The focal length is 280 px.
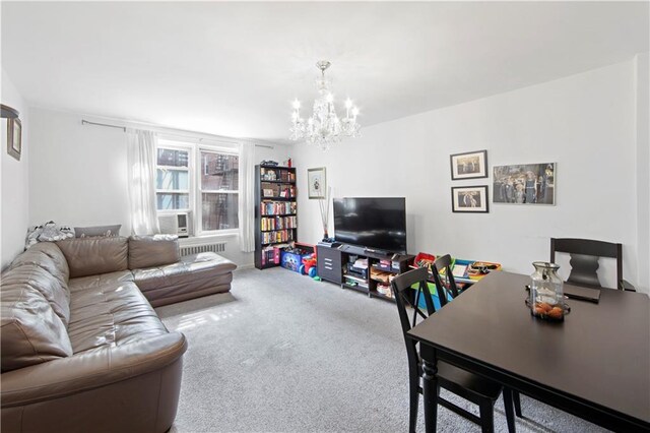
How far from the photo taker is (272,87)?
2.80 meters

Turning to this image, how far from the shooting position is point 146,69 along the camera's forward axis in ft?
7.87

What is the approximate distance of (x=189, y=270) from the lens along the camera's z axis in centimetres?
355

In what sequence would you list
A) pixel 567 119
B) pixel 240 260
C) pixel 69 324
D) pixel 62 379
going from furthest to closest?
pixel 240 260 → pixel 567 119 → pixel 69 324 → pixel 62 379

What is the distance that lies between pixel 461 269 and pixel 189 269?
3.34m

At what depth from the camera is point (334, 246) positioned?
429 centimetres

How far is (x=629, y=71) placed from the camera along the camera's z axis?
2.32m

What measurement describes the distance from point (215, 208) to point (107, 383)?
407cm

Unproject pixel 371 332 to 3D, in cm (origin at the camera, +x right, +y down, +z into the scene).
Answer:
(46, 117, 276)

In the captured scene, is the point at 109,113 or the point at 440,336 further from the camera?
the point at 109,113

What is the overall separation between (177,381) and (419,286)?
153 centimetres

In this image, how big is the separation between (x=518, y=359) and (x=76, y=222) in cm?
487

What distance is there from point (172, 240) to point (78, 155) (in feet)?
5.35

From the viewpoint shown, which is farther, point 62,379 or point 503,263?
point 503,263

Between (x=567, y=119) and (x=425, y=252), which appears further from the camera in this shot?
(x=425, y=252)

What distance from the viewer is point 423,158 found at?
368 cm

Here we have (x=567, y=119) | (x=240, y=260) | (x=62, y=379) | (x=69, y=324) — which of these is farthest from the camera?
(x=240, y=260)

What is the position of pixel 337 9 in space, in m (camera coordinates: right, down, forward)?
(0.08, -1.25, 1.67)

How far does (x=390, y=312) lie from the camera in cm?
327

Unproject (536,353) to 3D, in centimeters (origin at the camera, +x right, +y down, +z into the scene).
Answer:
(83, 53, 108)

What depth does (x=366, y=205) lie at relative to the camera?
12.8 feet

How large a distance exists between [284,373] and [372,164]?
3.12 m

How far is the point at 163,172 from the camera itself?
4492 mm
